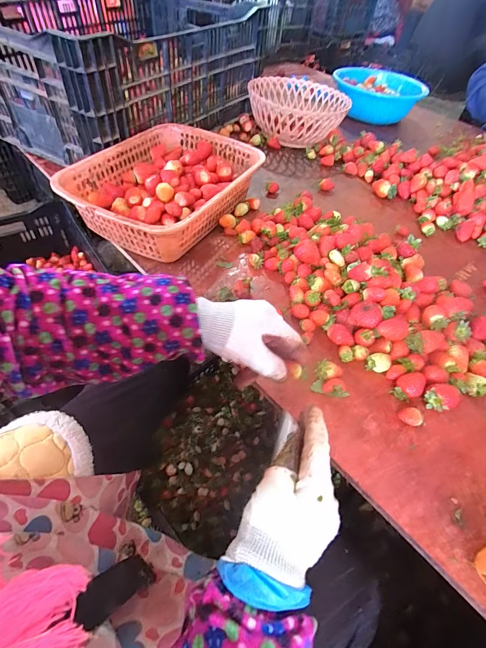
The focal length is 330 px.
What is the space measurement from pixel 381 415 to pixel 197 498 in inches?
13.68

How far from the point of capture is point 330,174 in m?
0.77

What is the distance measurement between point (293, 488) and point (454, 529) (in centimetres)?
20.2

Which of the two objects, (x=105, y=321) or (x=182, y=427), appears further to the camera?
(x=182, y=427)

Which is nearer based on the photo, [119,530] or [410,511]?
[410,511]

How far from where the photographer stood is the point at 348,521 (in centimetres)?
75.1

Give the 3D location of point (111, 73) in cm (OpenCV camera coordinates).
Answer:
(-22.0, -41.7, 54.5)

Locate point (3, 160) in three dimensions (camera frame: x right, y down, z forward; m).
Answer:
(-0.943, -0.643, 1.284)

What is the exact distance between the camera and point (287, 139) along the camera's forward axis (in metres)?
0.82

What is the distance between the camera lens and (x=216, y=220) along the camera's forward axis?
23.03 inches

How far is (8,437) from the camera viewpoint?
39.0 centimetres

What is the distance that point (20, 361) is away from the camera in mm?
293

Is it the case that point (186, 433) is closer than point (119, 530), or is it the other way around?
point (119, 530)

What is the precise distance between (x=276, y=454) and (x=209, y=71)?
0.84 meters

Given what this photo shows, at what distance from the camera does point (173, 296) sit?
0.29 meters

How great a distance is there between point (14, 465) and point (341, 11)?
269.3cm

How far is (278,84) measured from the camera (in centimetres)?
90.3

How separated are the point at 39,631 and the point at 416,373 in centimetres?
41.3

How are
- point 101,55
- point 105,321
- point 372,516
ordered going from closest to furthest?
point 105,321, point 101,55, point 372,516

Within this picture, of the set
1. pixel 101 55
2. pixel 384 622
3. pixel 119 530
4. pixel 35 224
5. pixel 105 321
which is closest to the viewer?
pixel 105 321

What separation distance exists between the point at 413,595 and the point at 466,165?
2.932 ft

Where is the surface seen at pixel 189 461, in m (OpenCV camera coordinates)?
(-0.095, 0.243, 0.577)

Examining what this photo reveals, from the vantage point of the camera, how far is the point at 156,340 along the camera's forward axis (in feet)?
0.98
